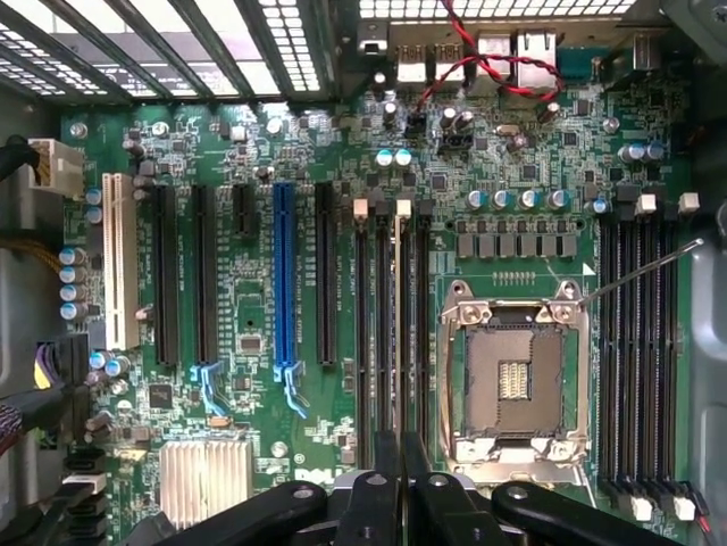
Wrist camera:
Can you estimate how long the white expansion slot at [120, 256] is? 3.3 in.
